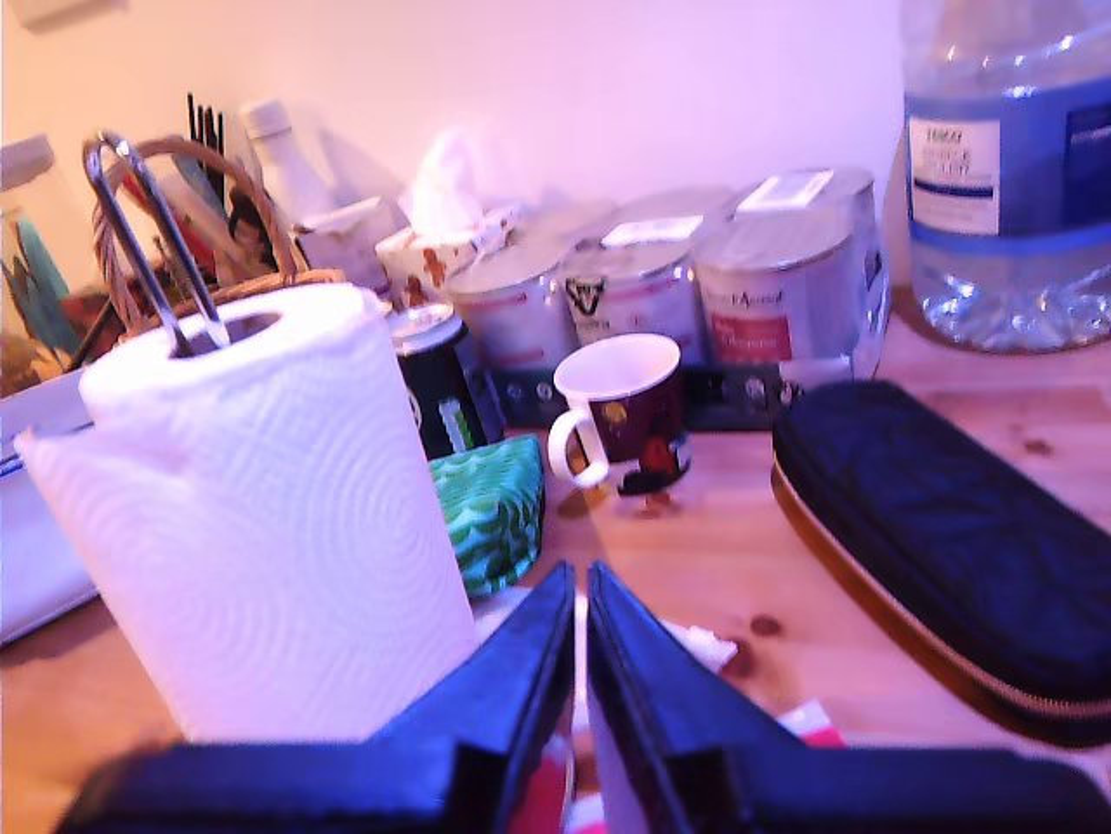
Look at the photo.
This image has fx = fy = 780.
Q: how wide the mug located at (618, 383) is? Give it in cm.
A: 8.0 centimeters
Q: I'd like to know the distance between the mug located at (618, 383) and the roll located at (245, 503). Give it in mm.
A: 310 millimeters
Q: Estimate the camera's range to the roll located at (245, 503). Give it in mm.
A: 215 millimeters
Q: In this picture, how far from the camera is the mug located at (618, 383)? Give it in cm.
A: 49.6 centimeters
